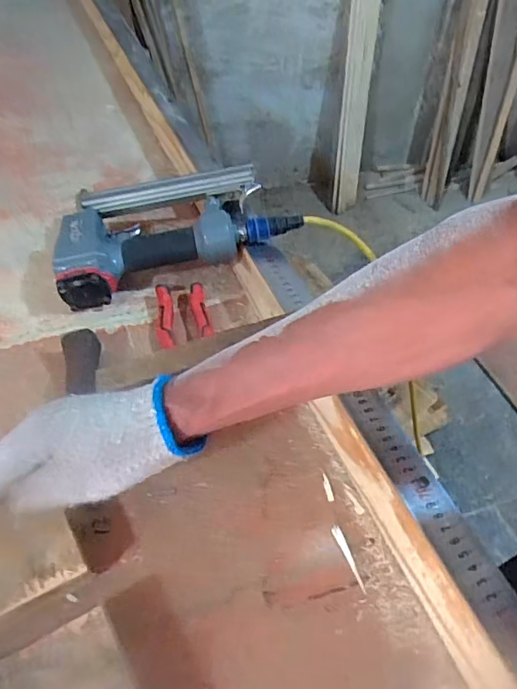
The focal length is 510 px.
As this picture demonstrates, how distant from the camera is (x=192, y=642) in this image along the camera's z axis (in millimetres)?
342

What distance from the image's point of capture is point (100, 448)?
12.09 inches

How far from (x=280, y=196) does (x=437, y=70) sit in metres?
0.798

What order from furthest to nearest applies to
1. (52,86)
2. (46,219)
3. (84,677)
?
(52,86) → (46,219) → (84,677)

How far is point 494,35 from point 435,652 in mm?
2042

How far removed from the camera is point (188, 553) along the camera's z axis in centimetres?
38.9

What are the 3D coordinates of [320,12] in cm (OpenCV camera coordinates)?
(21.4, -114.9, 177.8)

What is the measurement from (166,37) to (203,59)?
136 millimetres

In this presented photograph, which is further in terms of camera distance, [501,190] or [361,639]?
[501,190]

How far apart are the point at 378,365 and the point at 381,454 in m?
0.109

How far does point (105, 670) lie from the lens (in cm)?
30.2

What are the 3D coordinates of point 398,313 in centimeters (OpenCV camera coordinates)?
(8.7, -1.9, 31.7)

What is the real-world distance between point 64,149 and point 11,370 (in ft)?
1.472

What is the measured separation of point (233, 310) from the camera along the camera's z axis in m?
0.576

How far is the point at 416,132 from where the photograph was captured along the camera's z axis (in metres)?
2.219

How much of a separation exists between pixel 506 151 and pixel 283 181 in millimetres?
979

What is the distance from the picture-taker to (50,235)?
0.646 meters

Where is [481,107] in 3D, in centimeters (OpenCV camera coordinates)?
(87.9, -93.5, 202.5)

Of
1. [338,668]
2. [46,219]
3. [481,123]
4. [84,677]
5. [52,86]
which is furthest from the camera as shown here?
[481,123]

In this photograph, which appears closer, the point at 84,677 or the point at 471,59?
the point at 84,677

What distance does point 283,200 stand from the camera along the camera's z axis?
216.8cm

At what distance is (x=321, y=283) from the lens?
1.830 m

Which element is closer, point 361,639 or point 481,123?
point 361,639
